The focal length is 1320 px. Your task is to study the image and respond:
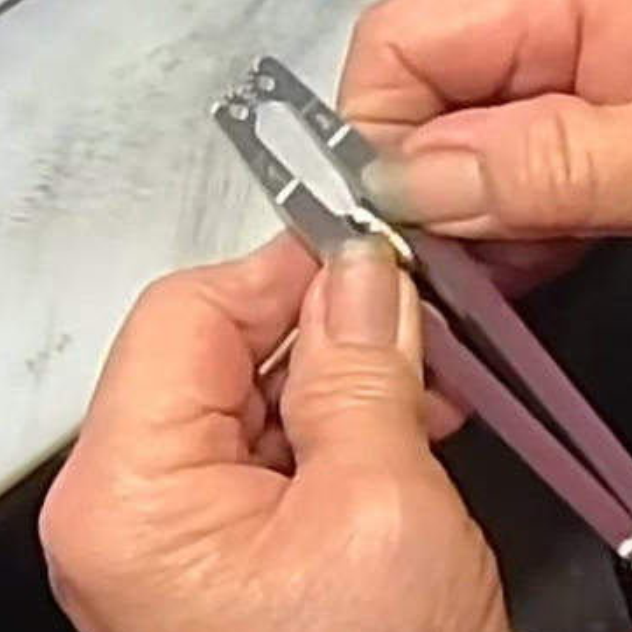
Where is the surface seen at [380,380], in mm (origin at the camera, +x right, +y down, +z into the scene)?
(10, 10, 204)

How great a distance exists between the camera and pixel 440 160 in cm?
21.4

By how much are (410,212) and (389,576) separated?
0.065 m

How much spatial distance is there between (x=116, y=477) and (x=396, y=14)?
3.52 inches

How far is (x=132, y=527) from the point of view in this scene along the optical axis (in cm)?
18.0

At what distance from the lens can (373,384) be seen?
0.667 feet

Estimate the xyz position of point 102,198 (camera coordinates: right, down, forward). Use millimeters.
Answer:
(-48, -26, 293)

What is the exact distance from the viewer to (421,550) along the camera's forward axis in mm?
181

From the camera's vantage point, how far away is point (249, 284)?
20.6 cm

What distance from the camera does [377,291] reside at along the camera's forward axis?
0.211 meters

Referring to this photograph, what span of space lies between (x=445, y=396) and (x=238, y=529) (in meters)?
0.060

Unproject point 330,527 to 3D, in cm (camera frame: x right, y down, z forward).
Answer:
(0.2, 2.9, 18.1)

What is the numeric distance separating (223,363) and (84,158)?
115 millimetres

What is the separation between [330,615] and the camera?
6.94 inches

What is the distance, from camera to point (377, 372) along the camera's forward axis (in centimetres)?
20.5

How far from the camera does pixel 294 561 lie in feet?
0.585
